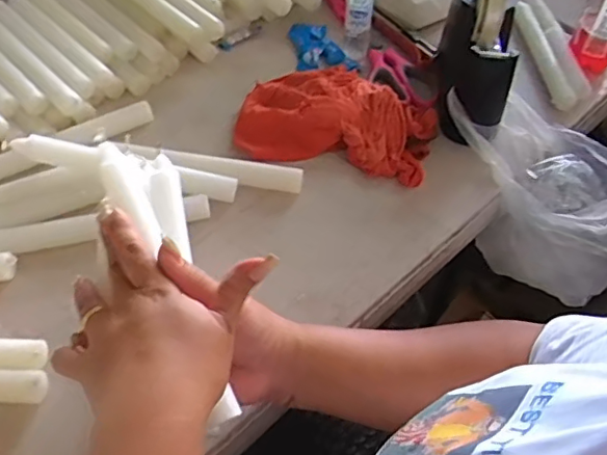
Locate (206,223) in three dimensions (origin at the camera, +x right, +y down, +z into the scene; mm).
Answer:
(-86, -3, 532)

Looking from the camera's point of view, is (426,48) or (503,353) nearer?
(503,353)

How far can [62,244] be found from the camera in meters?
0.498

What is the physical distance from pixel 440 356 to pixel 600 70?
1.605ft

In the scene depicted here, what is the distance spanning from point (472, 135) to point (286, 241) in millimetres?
222

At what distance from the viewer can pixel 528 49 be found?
0.721 m

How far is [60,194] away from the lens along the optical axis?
20.10 inches

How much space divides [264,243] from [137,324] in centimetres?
20.5

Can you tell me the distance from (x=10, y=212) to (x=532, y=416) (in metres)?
0.439

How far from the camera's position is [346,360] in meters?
0.403

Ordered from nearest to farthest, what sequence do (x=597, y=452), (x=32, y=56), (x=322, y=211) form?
(x=597, y=452), (x=322, y=211), (x=32, y=56)

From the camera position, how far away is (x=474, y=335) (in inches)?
16.72

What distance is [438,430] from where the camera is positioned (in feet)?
0.991

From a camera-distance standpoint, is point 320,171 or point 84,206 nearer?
point 84,206

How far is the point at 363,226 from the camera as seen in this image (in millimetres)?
549

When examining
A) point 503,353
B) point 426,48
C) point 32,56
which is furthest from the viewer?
point 426,48

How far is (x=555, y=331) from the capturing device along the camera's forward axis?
399 millimetres

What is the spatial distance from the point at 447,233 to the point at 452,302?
0.611 metres

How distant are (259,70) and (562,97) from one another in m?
0.345

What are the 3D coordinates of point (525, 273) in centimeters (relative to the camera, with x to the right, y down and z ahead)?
(24.7, 5.2, 65.2)

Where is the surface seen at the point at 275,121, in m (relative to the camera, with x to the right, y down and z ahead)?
(-0.027, -0.105, 0.586)

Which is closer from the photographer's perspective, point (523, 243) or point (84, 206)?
point (84, 206)

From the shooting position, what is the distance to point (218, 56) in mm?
691
